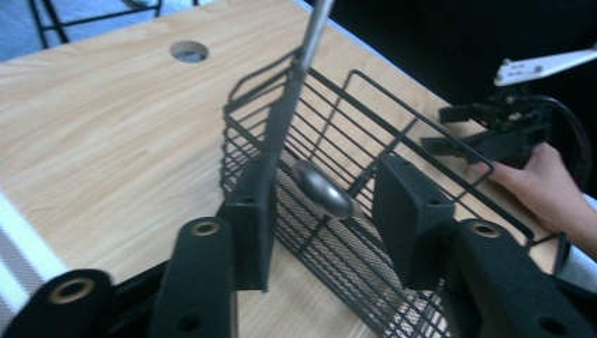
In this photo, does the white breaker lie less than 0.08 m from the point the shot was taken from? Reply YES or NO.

Not in the image

The spoon or pixel (30, 149): which one is farther away from the camera?

Pixel (30, 149)

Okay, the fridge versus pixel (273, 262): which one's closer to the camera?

Can't see any fridge

